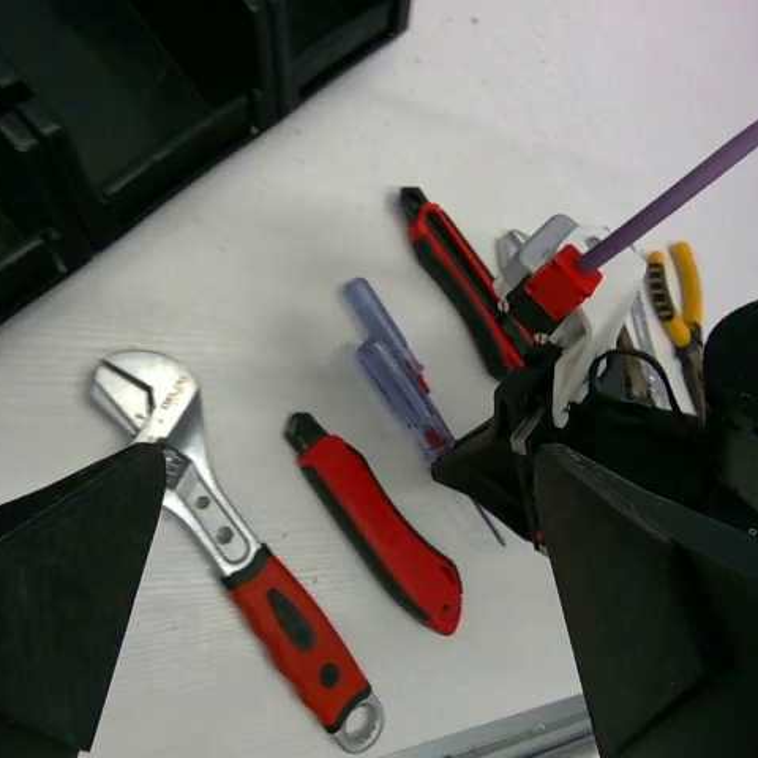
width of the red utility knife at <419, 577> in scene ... 1.2 inches
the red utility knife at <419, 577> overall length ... 6.1 inches
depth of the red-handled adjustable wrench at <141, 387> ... 11.5 inches
